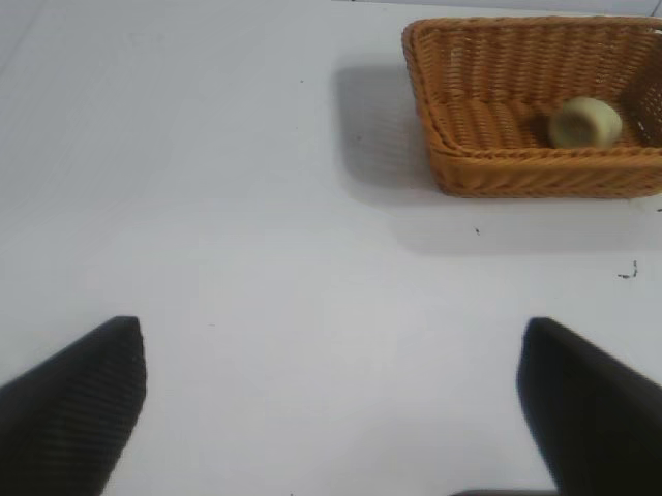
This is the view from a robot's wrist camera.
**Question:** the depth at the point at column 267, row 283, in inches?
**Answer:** 15.6

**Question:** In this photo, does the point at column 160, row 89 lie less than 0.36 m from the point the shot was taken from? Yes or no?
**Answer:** No

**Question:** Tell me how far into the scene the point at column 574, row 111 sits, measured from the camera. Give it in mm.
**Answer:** 456

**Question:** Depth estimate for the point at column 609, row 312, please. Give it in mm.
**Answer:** 391

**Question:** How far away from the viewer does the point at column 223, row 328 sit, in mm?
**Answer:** 374

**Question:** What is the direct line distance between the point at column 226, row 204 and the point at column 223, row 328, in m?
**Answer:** 0.113

